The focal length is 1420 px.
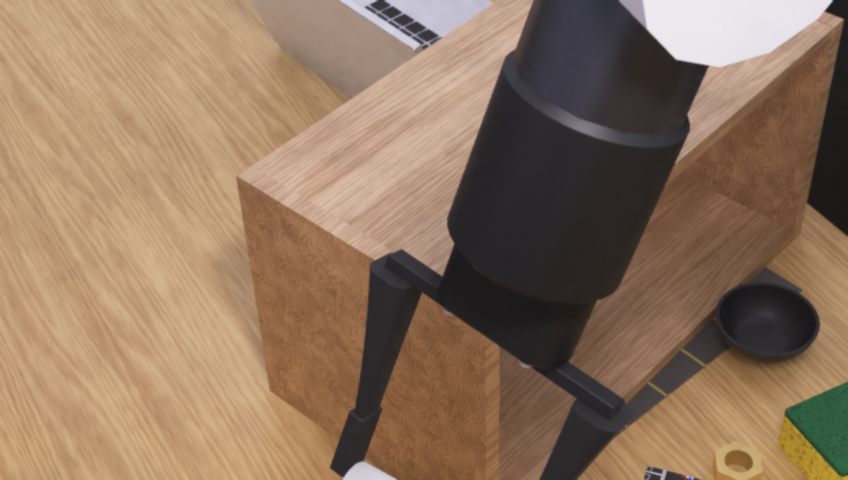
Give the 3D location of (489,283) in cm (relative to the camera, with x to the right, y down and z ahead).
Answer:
(2.2, 1.5, 48.5)

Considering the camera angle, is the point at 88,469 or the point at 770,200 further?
the point at 770,200

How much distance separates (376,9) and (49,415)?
1.911 ft

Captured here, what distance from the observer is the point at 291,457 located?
1.056m

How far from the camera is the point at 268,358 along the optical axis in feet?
3.525

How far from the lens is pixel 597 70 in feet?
1.379

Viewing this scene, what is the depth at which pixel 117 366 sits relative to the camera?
112.8 cm

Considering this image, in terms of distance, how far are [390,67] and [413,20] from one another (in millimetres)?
264

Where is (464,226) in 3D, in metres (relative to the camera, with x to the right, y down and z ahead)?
(0.013, -0.004, 0.466)

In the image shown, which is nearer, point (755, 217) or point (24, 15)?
point (755, 217)

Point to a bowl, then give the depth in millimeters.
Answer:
[767, 322], 1134 millimeters

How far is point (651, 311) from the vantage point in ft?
3.728

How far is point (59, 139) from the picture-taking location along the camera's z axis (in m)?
1.345

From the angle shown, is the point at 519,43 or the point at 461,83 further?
the point at 461,83

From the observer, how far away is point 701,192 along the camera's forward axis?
1.241 m

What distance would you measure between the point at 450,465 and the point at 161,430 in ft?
0.804

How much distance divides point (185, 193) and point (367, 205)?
15.57 inches

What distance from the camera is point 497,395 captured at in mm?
899
